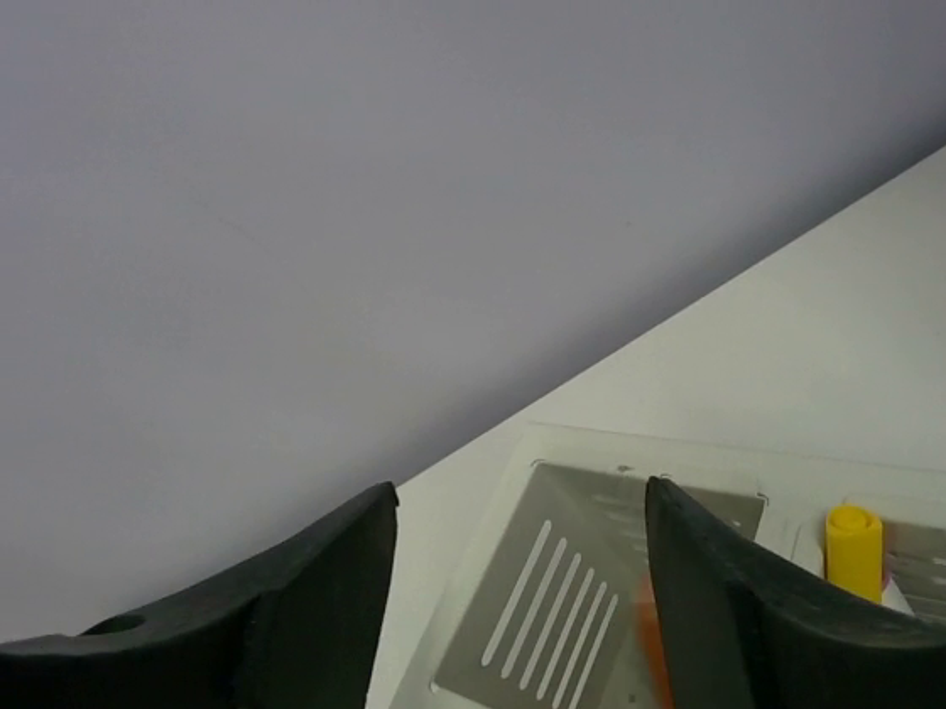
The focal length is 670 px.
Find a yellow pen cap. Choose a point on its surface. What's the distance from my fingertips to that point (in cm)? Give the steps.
Where the fingertips would meet: pixel (520, 496), depth ~ 14.9 cm
Yellow pen cap: pixel (855, 549), depth ~ 15.3 cm
Ahead = object depth - fingertip depth = 15.3 - 14.9 = 0.4 cm
Right of the fingertips ~ 7.7 cm
Down from the fingertips ~ 1.3 cm
Total distance = sqrt(ahead**2 + right**2 + down**2) = sqrt(0.4**2 + 7.7**2 + 1.3**2) = 7.8 cm
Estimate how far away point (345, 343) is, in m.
0.37
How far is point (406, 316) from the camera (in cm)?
37.3
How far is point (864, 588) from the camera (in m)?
0.15
